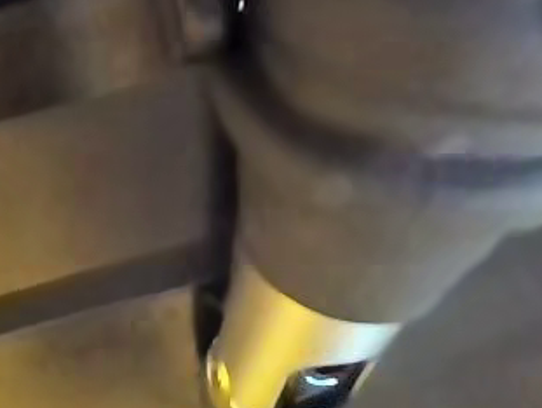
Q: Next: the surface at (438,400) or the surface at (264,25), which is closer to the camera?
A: The surface at (264,25)
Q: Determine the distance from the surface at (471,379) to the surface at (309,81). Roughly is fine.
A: 153 mm
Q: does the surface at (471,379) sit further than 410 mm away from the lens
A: No
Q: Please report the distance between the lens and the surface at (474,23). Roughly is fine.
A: 92 mm
